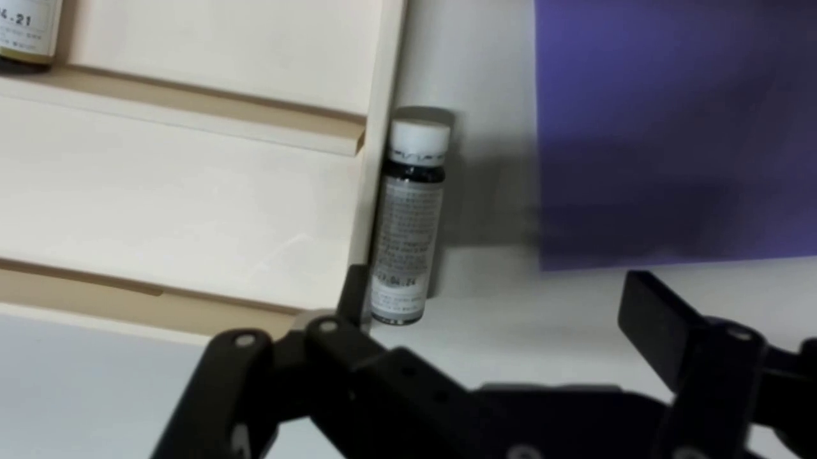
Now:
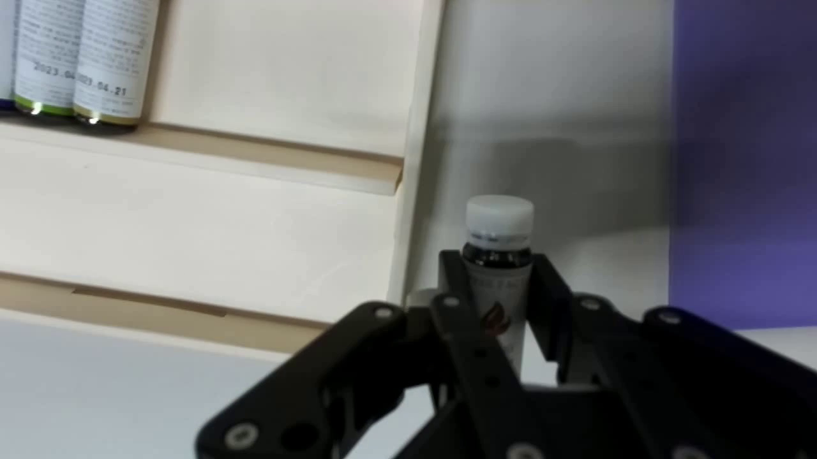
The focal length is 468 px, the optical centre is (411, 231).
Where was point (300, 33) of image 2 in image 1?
out of view
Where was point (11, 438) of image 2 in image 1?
out of view
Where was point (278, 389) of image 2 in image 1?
on the gripper
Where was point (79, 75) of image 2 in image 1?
out of view
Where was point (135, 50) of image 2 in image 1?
out of view
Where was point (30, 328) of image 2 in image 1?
out of view
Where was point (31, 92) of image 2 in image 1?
out of view
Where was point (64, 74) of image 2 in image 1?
out of view
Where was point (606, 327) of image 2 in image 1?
on the gripper
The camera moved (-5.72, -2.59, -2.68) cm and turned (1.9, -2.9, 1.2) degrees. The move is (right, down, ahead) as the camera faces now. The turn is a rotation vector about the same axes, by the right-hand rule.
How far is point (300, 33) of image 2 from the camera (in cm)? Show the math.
Same point in image 1: out of view, so can't triangulate
Estimated depth ≈ 19.2 cm
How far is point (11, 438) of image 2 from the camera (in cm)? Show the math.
Same point in image 1: out of view, so can't triangulate
Estimated depth ≈ 27.5 cm
